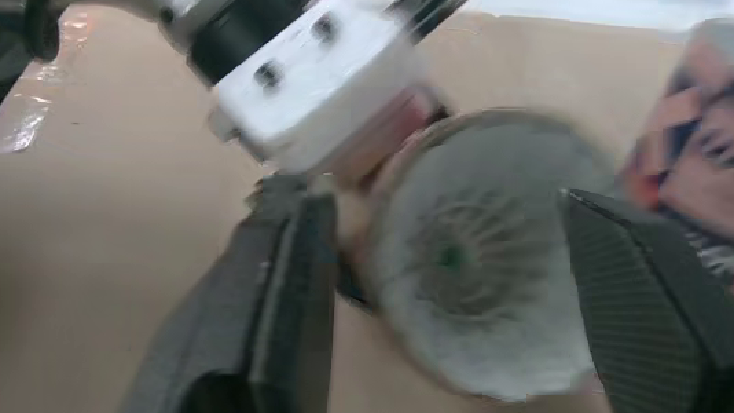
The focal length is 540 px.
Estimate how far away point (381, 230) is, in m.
0.14
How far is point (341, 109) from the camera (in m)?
0.13
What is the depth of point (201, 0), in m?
0.18
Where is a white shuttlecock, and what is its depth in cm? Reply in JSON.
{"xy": [506, 304], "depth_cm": 15.9}
